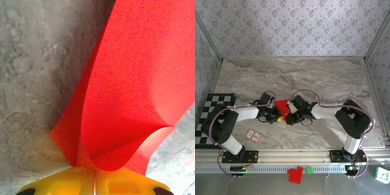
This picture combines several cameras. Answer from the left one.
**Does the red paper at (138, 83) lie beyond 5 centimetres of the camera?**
Yes.

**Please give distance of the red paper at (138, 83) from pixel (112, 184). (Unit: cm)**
4.1 centimetres.

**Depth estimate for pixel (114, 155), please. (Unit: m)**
0.089 metres.

